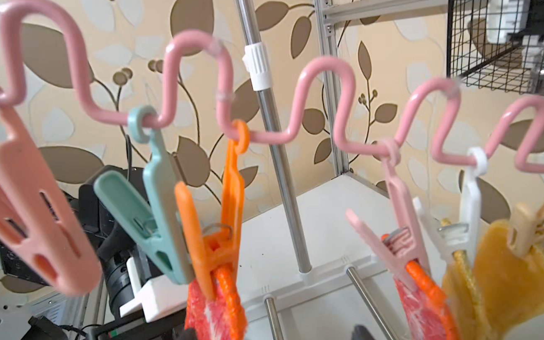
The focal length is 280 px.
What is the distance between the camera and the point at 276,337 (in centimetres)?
46.1

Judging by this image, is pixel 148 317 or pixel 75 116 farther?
pixel 75 116

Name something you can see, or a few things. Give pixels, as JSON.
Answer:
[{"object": "orange clip", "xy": [207, 256]}]

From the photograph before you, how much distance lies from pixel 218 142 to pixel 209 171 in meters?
0.079

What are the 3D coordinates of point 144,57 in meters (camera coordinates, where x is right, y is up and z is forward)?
(-0.282, 0.230, 0.631)

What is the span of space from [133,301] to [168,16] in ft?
1.931

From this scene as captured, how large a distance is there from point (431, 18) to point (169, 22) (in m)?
0.521

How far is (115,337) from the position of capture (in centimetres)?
20.8

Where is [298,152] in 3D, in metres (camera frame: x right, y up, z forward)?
(0.082, 0.047, 0.850)

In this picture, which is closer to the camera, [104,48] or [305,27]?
[104,48]

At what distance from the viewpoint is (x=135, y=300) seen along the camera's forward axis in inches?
8.40

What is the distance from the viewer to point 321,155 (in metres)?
0.883

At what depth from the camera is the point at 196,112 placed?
0.707 meters

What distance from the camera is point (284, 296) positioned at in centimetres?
50.3

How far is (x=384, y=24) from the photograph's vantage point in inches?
23.48

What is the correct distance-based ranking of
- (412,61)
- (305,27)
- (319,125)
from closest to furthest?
(412,61)
(305,27)
(319,125)

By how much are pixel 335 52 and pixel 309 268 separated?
545mm

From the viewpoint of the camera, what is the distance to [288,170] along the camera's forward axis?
41.4 cm
